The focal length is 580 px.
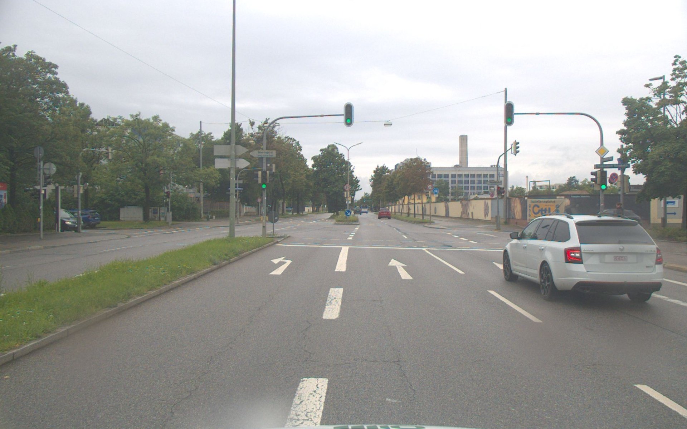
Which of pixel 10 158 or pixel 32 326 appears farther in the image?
pixel 10 158

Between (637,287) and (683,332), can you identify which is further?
(637,287)

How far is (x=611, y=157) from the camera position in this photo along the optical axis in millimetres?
25436

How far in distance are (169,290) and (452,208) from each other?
71.4 meters

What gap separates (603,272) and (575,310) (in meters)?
0.92

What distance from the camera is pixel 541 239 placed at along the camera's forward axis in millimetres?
11228

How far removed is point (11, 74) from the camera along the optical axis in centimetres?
3420

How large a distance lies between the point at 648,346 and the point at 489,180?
128ft

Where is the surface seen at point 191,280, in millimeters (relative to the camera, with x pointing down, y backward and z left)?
(1332, -11643, 3183)

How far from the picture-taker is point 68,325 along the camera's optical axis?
268 inches

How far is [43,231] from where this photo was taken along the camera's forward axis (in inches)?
1355

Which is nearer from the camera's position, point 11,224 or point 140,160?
point 11,224

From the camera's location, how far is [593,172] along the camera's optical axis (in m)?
26.5

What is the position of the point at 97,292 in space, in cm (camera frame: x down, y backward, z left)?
(115, -848, 370)

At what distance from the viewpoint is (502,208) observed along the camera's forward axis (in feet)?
173

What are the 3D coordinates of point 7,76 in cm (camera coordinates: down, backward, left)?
(-757, -3411, 2017)

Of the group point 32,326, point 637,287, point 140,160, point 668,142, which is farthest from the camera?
point 140,160

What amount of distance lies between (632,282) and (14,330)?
7.96 metres

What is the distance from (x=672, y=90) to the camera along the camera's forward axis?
90.2ft

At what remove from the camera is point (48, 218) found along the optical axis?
1366 inches

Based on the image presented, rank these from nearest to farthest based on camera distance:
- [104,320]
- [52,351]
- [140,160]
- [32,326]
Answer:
[52,351] → [32,326] → [104,320] → [140,160]

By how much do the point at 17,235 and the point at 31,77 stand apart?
9.92 meters

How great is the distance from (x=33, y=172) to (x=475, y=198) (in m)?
44.5
